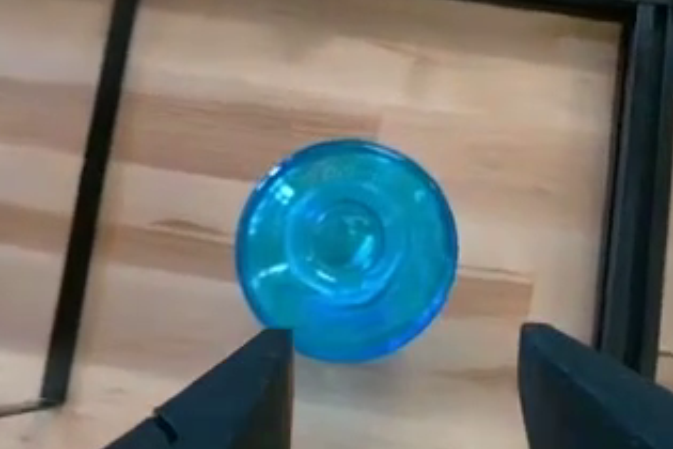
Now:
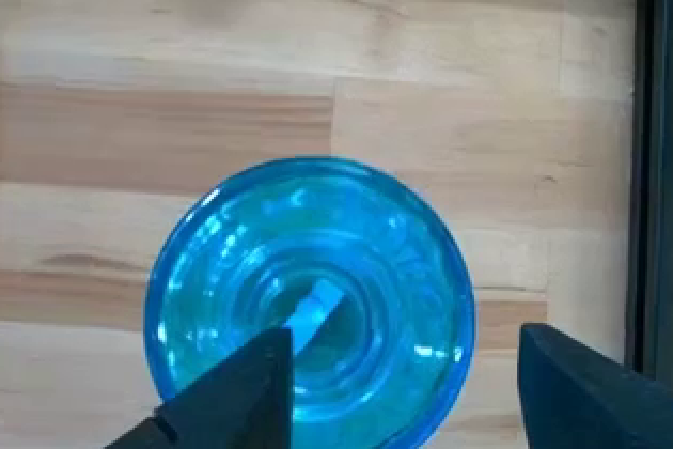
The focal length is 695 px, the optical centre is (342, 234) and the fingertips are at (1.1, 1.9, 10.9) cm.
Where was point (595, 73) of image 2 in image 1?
[579, 113]
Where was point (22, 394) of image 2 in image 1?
[133, 317]
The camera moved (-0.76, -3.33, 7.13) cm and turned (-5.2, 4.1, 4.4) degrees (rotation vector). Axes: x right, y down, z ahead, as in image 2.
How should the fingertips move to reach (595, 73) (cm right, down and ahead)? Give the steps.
In image 1: (579, 113)
Lens distortion: small
With the camera's turn undone = (579, 113) rotated by (5.2, -4.1, -4.4) degrees = (517, 34)
Parallax in x = 517 − 595 = -78 px
Pixels from centre = 517 − 342 = 175 px
Depth = (focal length × move right − pixels from centre × move ahead) / parallax = (695 × (-0.76) − 175 × 7.13) / (-78) = (-528.2 − 1247.75) / (-78) = -1775.95 / (-78) = 22.8 cm
Right of the camera = (x − centre x) × depth / focal length = (595 − 342) × 22.8 / 695 = 8.3 cm
Down from the camera = (y − centre y) × depth / focal length = (73 − 234) × 22.8 / 695 = -5.3 cm
Offset = (right, down, depth) − fingertips = (8.3, -5.3, 22.8) − (1.1, 1.9, 10.9) = (7.2, -7.2, 11.9) cm
Between the fingers? no
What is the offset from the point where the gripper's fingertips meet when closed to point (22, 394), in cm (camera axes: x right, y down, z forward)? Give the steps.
In image 1: (133, 317)
Lens distortion: small
With the camera's turn undone = (133, 317) rotated by (5.2, -4.1, -4.4) degrees = (84, 273)
Parallax in y = 273 − 394 = -121 px
Pixels from centre = 273 − 234 = 39 px
Depth = (focal length × move down − pixels from centre × move ahead) / parallax = (695 × (-3.33) − 39 × 7.13) / (-121) = (-2314.35 − 278.07) / (-121) = -2592.42 / (-121) = 21.4 cm
Right of the camera = (x − centre x) × depth / focal length = (22 − 342) × 21.4 / 695 = -9.9 cm
Down from the camera = (y − centre y) × depth / focal length = (394 − 234) × 21.4 / 695 = 4.9 cm
Offset = (right, down, depth) − fingertips = (-9.9, 4.9, 21.4) − (1.1, 1.9, 10.9) = (-11.0, 3.0, 10.5) cm
Between the fingers? no
